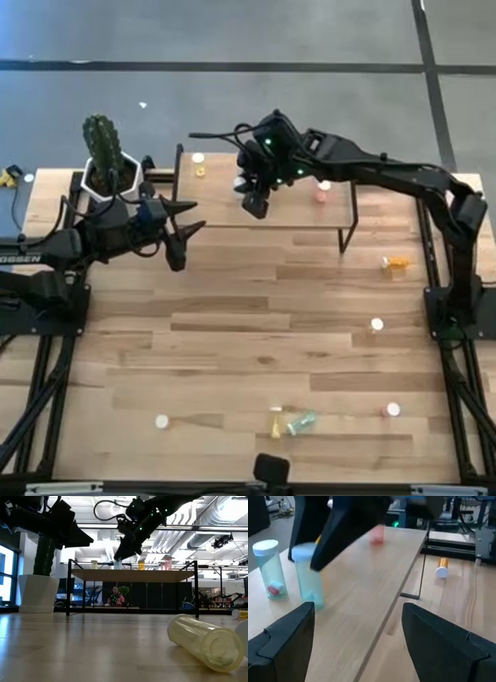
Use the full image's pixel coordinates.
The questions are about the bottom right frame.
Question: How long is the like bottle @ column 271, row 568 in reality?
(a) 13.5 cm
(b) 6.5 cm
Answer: b

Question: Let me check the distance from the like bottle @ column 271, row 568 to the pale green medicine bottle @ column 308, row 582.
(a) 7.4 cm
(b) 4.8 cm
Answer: b

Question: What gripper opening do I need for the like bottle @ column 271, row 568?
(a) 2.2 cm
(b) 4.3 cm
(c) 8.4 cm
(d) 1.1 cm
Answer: a

